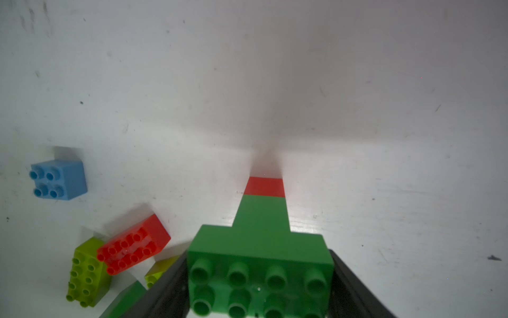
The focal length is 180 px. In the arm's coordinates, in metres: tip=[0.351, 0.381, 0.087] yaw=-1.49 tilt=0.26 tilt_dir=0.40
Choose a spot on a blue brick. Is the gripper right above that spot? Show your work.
Blue brick: at (57, 176)
Where the gripper would land: (257, 259)
Offset right in the picture ≈ -0.189 m
Offset up in the picture ≈ 0.018 m
Picture right, in the arm's axes = (cos(yaw), sin(yaw)) = (cos(-1.49), sin(-1.49)) = (0.081, -0.997)
Picture up, in the arm's axes = (-sin(yaw), cos(yaw)) = (0.997, 0.081)
Move = offset right × picture right + offset up × picture up = -0.189 × (0.081, -0.997) + 0.018 × (0.997, 0.081) = (0.003, 0.190) m
Goal = tip + move = (0.351, 0.381) + (0.003, 0.190) = (0.354, 0.571) m
Distance to move = √(0.003² + 0.190²) = 0.190 m
Lined up (within 0.02 m)? 0.190 ≥ 0.02, so no
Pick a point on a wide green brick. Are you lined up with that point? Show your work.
Wide green brick: at (90, 279)
Where the gripper would land: (257, 259)
Offset right in the picture ≈ -0.180 m
Offset up in the picture ≈ -0.089 m
Picture right, in the arm's axes = (cos(yaw), sin(yaw)) = (cos(-1.49), sin(-1.49)) = (0.081, -0.997)
Picture up, in the arm's axes = (-sin(yaw), cos(yaw)) = (0.997, 0.081)
Move = offset right × picture right + offset up × picture up = -0.180 × (0.081, -0.997) + (-0.089) × (0.997, 0.081) = (-0.103, 0.172) m
Goal = tip + move = (0.351, 0.381) + (-0.103, 0.172) = (0.248, 0.553) m
Distance to move = √((-0.103)² + 0.172²) = 0.200 m
Lined up (within 0.02 m)? 0.200 ≥ 0.02, so no
